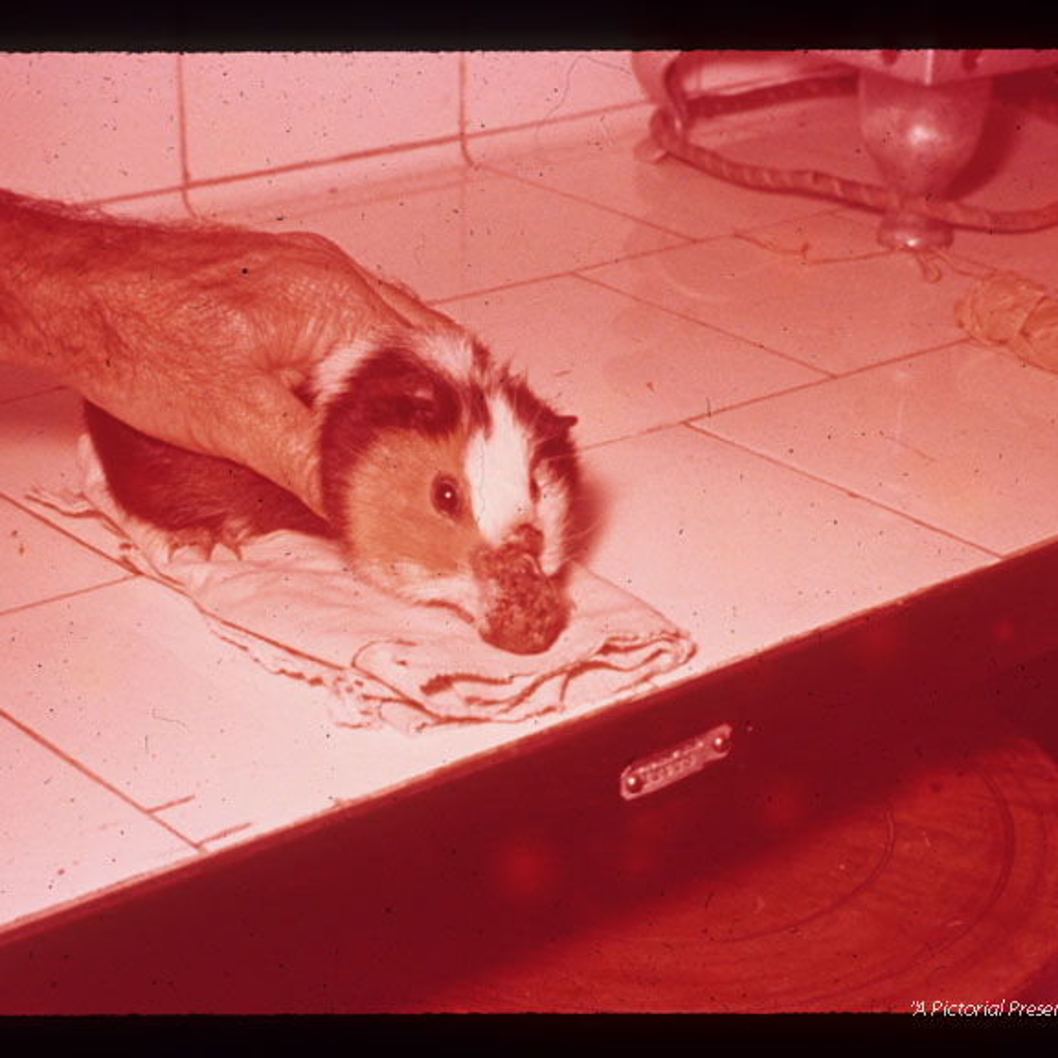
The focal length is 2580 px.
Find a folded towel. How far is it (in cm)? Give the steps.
Location: (388, 629)
Opposite edges: (30, 496), (675, 667)
Size in the image = √((675 - 30)² + (667 - 496)²) = 667 px
Real size ≈ 24.4 cm
Distance = focal length × real size / size in the image = 2580 × 24.4 / 667 = 94.4 cm
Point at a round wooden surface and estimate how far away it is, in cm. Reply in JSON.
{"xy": [847, 904], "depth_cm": 100.6}
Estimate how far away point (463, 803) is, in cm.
89.8
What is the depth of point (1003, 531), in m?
1.049
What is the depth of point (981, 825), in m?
1.050
